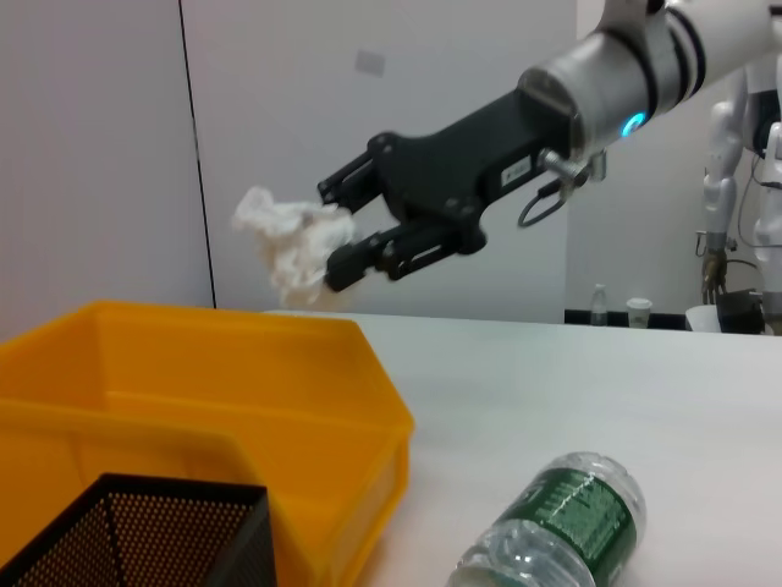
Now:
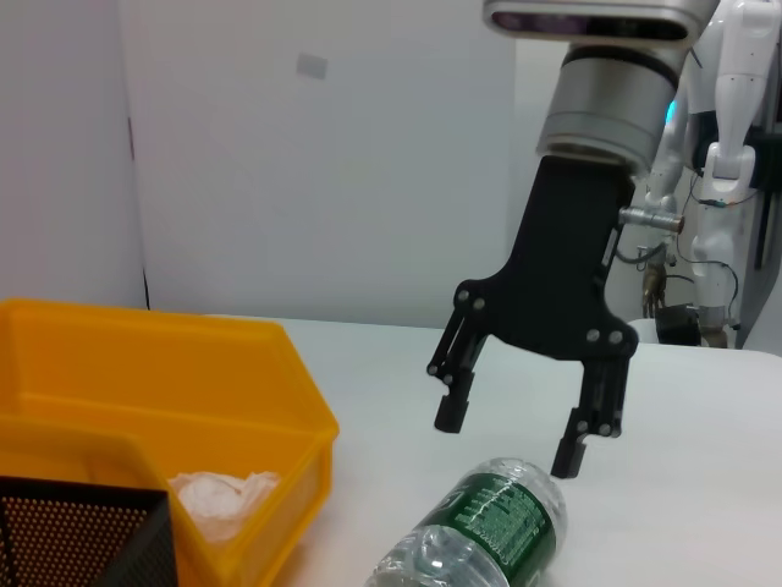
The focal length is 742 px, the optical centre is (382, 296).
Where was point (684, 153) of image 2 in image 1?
[744, 134]
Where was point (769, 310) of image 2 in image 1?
out of view
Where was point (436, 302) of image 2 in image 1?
[497, 295]
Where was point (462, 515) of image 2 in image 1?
[542, 509]
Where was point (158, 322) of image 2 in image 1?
[237, 321]
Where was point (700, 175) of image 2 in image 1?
[762, 156]
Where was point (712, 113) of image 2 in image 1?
[773, 92]
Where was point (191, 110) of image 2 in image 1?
[252, 112]
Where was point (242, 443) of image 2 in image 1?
[320, 438]
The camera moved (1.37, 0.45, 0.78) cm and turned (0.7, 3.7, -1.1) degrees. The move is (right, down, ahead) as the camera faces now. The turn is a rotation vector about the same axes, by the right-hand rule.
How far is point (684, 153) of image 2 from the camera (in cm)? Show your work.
Match in image 1: (744, 134)
Lens distortion: small
With the camera's turn undone = (744, 134) rotated by (-0.7, -3.7, 1.1) degrees = (688, 154)
Disparity in x = 688 - 684 = 4 px, too small to triangulate
Depth by eye ≈ 207.6 cm
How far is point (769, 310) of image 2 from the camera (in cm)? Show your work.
Match in image 1: out of view, so can't triangulate
Depth by eye ≈ 190.5 cm
